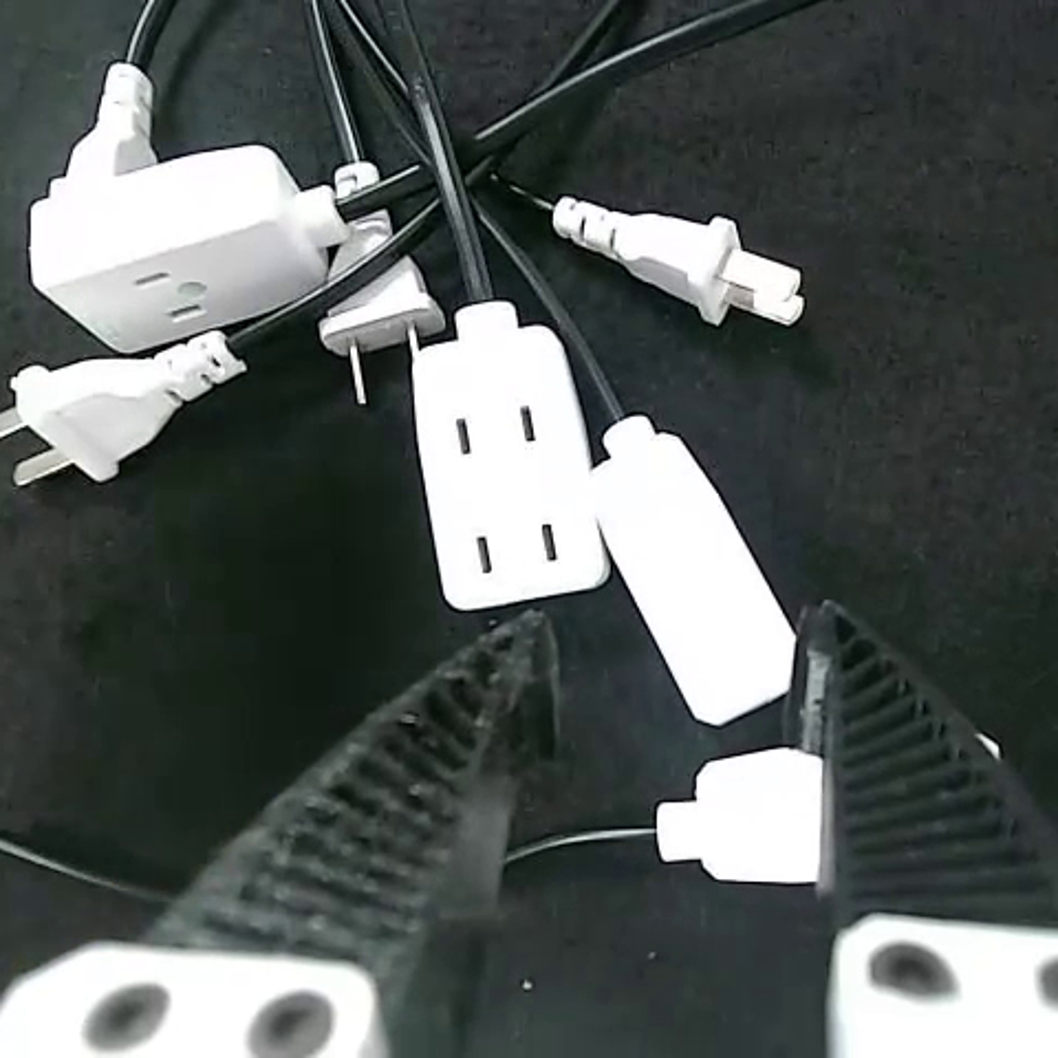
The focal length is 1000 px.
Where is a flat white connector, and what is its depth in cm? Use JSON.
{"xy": [684, 565], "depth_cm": 16.5}
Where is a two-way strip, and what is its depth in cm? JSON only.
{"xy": [512, 463], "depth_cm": 17.6}
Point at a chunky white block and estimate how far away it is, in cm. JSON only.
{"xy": [164, 232], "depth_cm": 18.6}
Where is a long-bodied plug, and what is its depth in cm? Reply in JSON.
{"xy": [684, 252], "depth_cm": 18.6}
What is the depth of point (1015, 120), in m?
0.204
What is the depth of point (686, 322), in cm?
20.1
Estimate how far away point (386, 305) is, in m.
0.197
